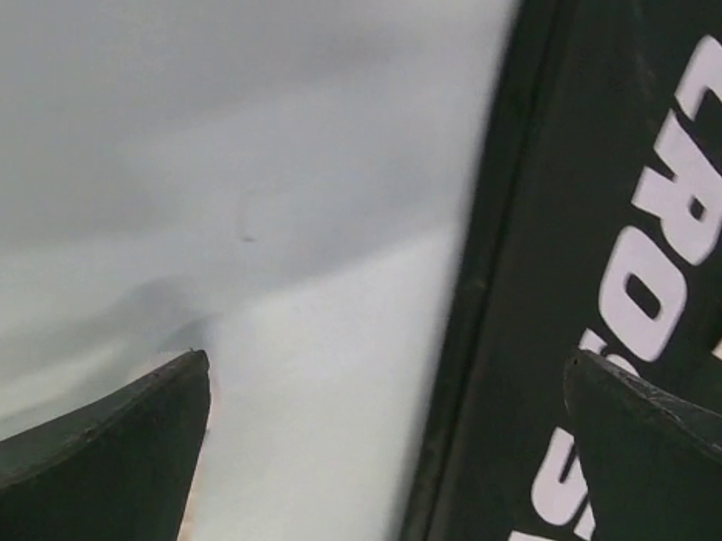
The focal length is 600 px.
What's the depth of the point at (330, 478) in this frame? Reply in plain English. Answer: Depth: 21.1 cm.
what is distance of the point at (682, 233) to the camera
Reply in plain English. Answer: Close to 25.4 cm.
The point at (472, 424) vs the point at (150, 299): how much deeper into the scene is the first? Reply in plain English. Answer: Close to 4.0 cm.
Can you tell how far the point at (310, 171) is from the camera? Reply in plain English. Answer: Maybe 19.4 cm.
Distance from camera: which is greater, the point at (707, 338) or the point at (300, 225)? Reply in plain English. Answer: The point at (707, 338), it's more distant.
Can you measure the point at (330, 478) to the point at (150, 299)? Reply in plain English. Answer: Looks like 8.8 cm.
